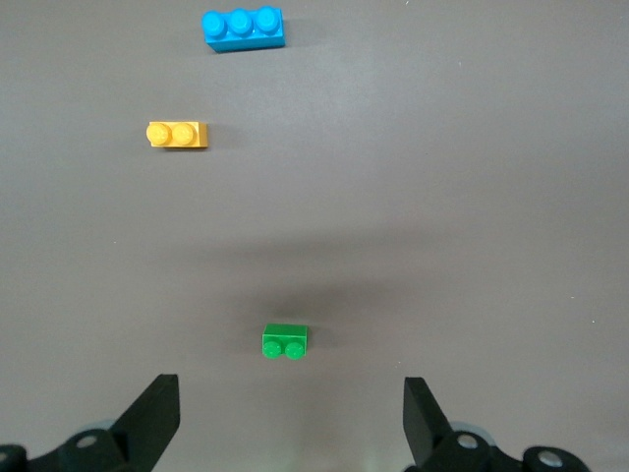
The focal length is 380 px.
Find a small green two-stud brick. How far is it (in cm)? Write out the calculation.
Location: (287, 339)
Opposite edges: (262, 340), (306, 342)
Size in pixels = sqrt((306 - 262)^2 + (342 - 340)^2) = 44 px
True size ≈ 6.2 cm
Distance = focal length * true size / size in pixels = 380 * 6.2 / 44 = 53.5 cm
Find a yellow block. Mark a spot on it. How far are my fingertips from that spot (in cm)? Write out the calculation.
Where the fingertips would meet: pixel (293, 384), depth ≈ 16.4 cm
Yellow block: pixel (162, 133), depth ≈ 46.7 cm
Forward = object depth - fingertip depth = 46.7 - 16.4 = 30.3 cm
Right of the fingertips ≈ -18.0 cm
Down from the fingertips ≈ -19.4 cm
Distance = sqrt(forward^2 + right^2 + down^2) = sqrt(30.3^2 + (-18.0)^2 + (-19.4)^2) = 40.2 cm
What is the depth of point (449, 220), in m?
0.54
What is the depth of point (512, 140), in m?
0.52
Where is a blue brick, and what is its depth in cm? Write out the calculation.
Location: (239, 29)
Opposite edges: (204, 32), (282, 25)
Size in pixels = sqrt((282 - 204)^2 + (32 - 25)^2) = 78 px
True size ≈ 9.2 cm
Distance = focal length * true size / size in pixels = 380 * 9.2 / 78 = 44.8 cm
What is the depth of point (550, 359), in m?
0.59
